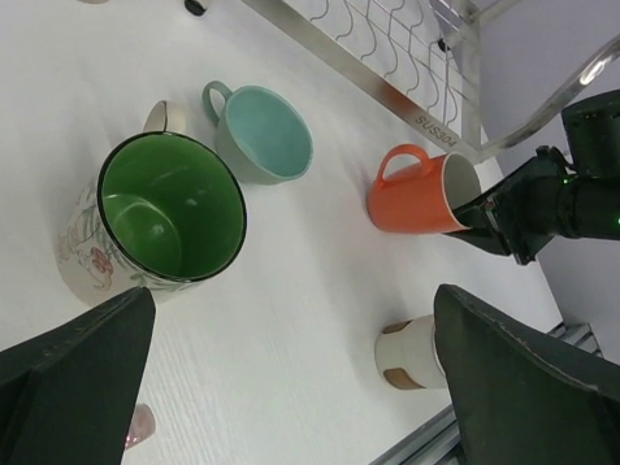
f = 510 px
Between pixel (250,377) and pixel (360,220), the one that lies farther from the camera is pixel (360,220).
Pixel (313,213) sits 54.0 cm from the camera.
Seen from the camera, pixel (436,413) lies at a depth of 56.3 cm.
Checking pixel (159,187) against pixel (124,263), the farther from the camera turns out to be pixel (159,187).
From the viewpoint of this photo, pixel (285,270) is 49.3 cm away.
